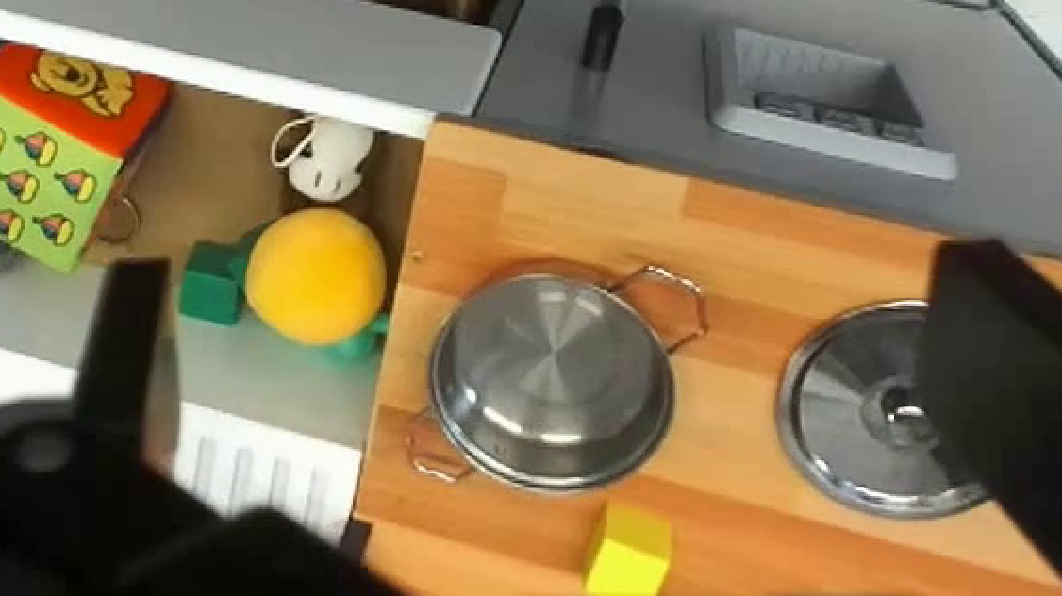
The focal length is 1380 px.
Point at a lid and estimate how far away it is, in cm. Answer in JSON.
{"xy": [857, 410], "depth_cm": 56.9}
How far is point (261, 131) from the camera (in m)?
0.70
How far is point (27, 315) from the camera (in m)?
0.71
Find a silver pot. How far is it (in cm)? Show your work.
Location: (551, 380)
Opposite edges: (551, 276), (564, 491)
Size in the image = √((564 - 551)² + (491 - 276)²) = 215 px
Physical size ≈ 9.4 cm
Depth = focal length · physical size / size in the image = 1380 · 9.4 / 215 = 60.3 cm
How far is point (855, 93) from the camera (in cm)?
80.9
